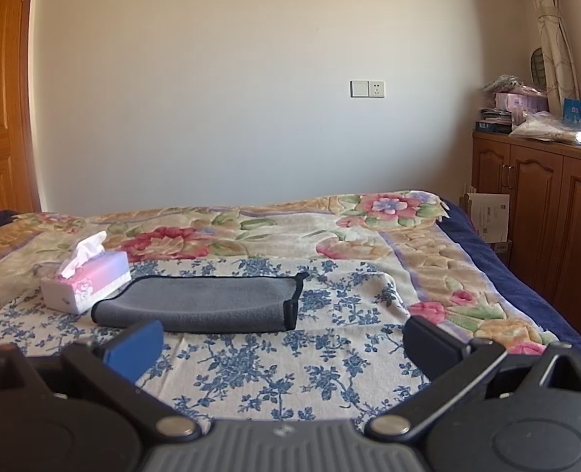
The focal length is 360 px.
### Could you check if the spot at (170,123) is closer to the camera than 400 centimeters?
Yes

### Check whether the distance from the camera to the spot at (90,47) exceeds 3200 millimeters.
No

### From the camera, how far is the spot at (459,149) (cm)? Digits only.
171.3

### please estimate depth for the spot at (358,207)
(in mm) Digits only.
1026

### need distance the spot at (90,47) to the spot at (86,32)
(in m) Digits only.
0.095

